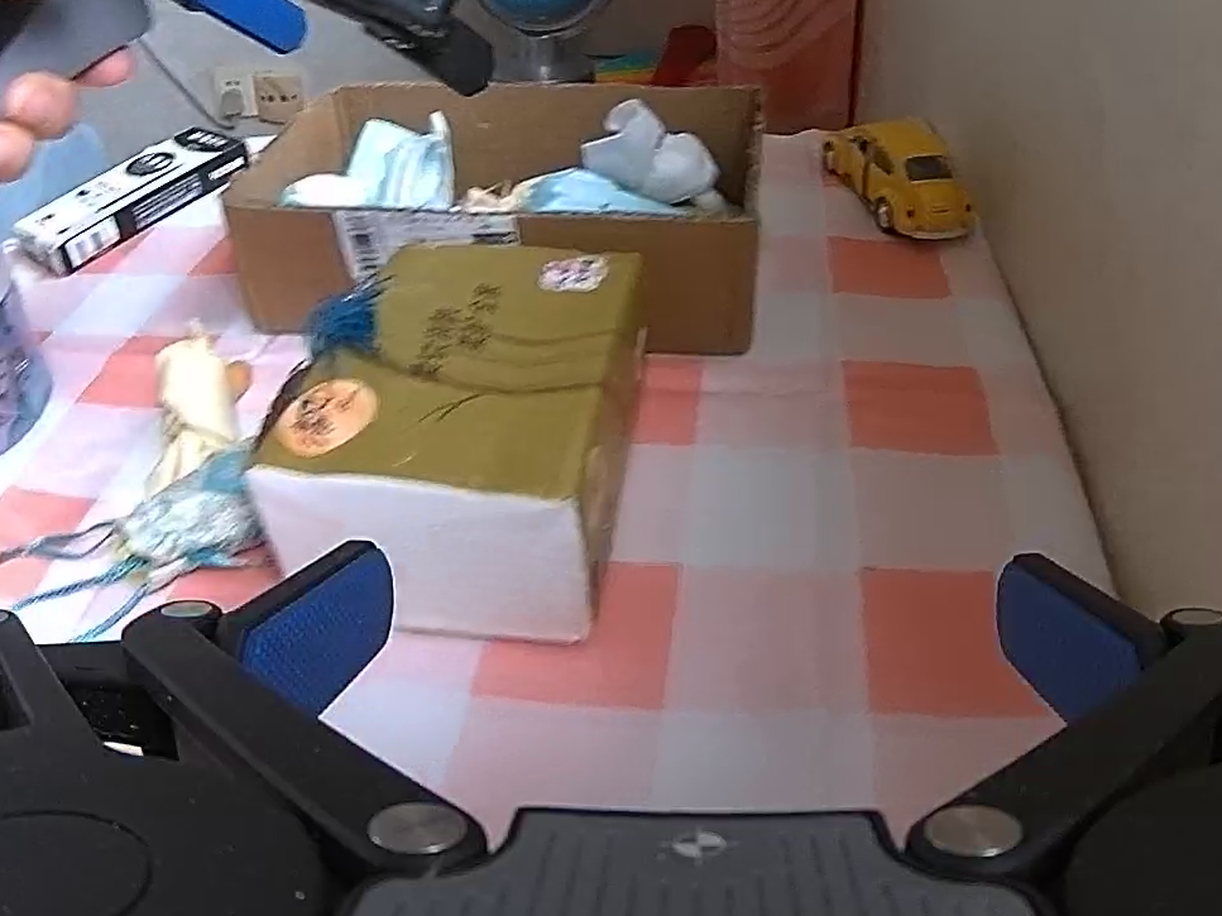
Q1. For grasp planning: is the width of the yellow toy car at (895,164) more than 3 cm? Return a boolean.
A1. true

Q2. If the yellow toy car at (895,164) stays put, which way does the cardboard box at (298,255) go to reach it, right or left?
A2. right

